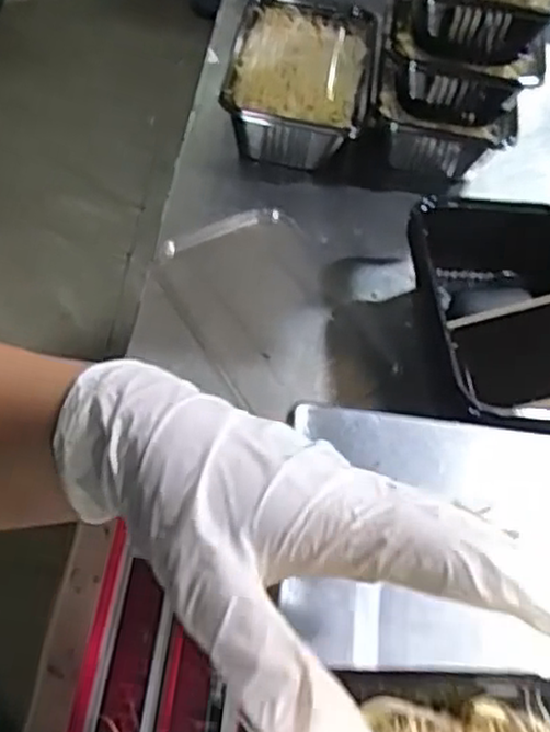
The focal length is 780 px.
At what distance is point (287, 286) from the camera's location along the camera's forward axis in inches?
23.13

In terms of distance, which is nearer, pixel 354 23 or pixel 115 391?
pixel 115 391

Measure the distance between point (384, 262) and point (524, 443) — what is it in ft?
0.777

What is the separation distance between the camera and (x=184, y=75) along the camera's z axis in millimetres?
1955

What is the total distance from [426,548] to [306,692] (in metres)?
0.049

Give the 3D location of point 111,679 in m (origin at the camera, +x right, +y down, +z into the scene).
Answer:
(-0.079, 0.148, 0.393)

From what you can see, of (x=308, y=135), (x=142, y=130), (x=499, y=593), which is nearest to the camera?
(x=499, y=593)

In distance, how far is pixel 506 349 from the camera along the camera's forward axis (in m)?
0.513

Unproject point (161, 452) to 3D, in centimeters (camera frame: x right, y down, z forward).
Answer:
(-3.5, 2.6, 24.6)

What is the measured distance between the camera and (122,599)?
0.411 metres

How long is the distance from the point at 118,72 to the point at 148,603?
1854mm

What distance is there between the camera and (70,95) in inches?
78.32

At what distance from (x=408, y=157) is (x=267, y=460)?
474mm

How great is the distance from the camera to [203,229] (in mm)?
605

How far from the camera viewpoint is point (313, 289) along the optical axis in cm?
58.7

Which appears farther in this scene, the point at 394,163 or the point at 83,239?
the point at 83,239

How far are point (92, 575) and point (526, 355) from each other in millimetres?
294

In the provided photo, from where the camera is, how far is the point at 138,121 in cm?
194.6

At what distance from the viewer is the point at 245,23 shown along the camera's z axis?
68.3 centimetres

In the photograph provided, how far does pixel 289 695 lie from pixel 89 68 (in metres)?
2.056

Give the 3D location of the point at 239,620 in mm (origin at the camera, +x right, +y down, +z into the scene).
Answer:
(-10, 67, 221)

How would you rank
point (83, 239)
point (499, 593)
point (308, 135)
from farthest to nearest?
point (83, 239), point (308, 135), point (499, 593)

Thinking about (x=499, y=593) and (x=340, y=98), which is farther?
(x=340, y=98)
